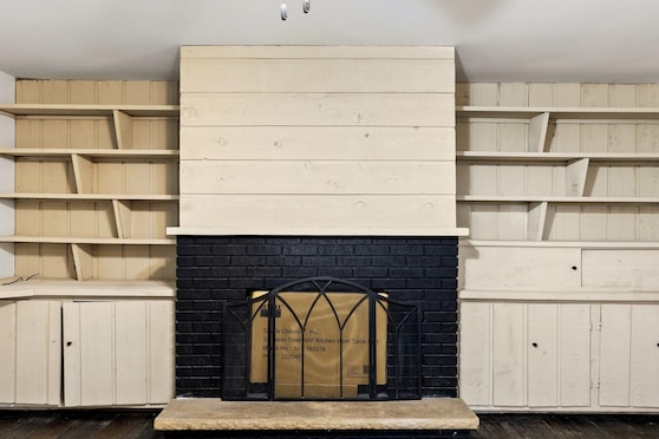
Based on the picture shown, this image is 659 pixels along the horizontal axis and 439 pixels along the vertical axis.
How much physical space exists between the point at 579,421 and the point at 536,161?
5.74 feet

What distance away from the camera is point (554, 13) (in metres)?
2.77

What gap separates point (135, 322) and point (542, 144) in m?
2.93

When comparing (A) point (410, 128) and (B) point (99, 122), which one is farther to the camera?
(B) point (99, 122)

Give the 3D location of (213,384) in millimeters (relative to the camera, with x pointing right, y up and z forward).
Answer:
(-683, -966, 3339)

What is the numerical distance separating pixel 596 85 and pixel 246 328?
299cm

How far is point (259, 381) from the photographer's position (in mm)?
3320

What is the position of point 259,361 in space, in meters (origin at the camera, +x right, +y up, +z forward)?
(-0.41, -0.83, 3.32)

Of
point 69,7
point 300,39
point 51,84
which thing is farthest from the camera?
point 51,84

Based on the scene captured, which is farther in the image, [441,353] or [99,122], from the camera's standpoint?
[99,122]

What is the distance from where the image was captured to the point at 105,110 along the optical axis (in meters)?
3.86

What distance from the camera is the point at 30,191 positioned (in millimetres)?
4082

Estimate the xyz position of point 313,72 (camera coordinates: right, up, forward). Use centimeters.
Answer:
(-9, 86, 332)

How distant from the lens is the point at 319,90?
332cm

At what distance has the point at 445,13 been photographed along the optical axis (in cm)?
281

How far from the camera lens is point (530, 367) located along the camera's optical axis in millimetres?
3635

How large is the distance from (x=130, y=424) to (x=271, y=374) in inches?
38.0

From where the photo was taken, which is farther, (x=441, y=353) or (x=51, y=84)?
(x=51, y=84)

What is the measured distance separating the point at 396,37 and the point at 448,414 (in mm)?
2100

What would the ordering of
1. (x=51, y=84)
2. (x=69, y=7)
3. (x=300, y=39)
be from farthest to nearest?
(x=51, y=84)
(x=300, y=39)
(x=69, y=7)

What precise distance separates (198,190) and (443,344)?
169 centimetres

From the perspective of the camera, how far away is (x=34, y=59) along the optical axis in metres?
3.56

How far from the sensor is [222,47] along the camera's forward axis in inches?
131
